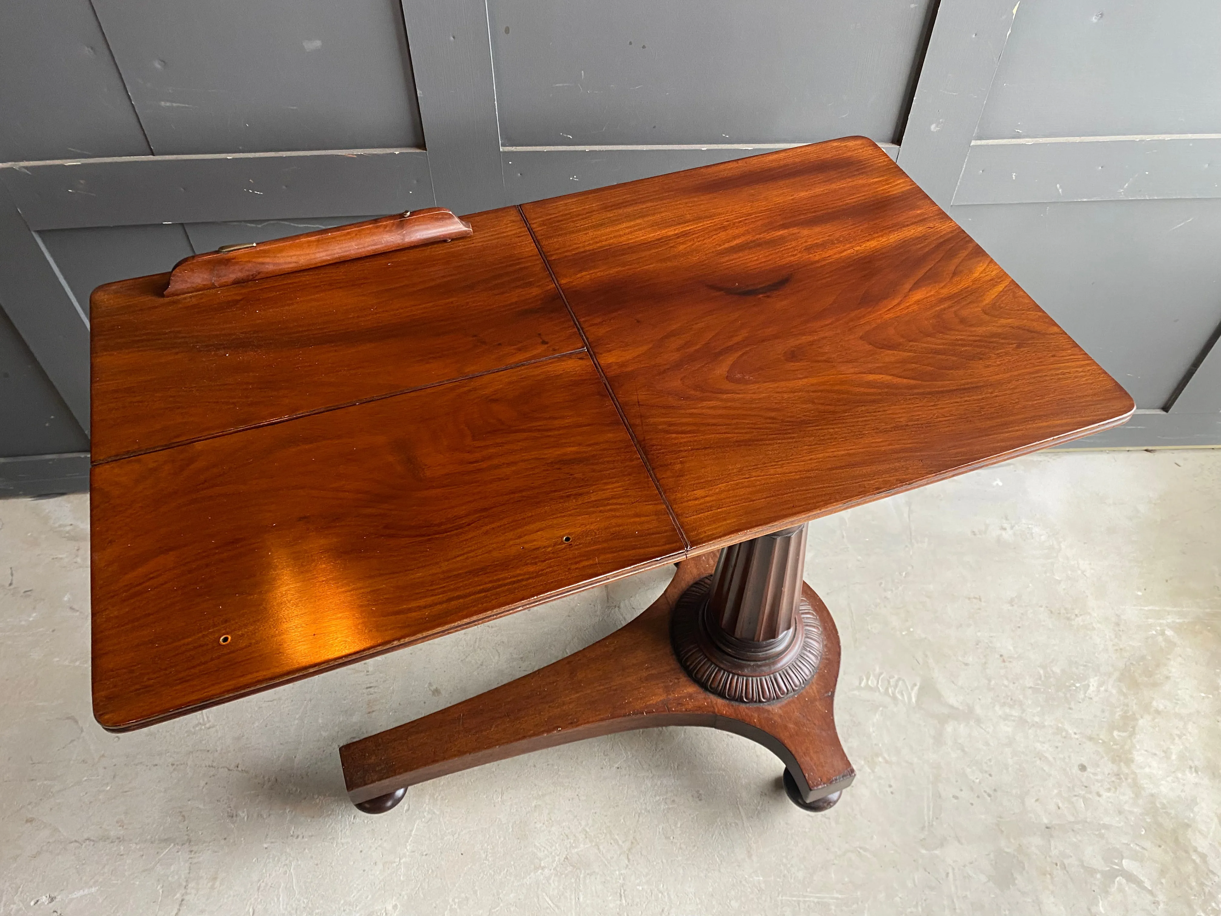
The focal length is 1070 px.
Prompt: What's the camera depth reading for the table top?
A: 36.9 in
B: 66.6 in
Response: A: 36.9 in

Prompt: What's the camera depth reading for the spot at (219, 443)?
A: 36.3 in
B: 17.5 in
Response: A: 36.3 in

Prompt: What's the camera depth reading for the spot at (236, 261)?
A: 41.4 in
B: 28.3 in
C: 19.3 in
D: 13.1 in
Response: A: 41.4 in

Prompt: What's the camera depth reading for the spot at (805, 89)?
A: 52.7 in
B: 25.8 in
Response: A: 52.7 in

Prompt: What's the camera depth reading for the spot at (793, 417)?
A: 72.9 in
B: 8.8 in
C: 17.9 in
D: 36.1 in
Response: D: 36.1 in

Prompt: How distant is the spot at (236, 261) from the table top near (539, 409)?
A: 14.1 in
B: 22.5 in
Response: A: 14.1 in

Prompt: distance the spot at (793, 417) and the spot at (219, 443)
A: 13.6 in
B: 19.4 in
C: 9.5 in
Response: B: 19.4 in

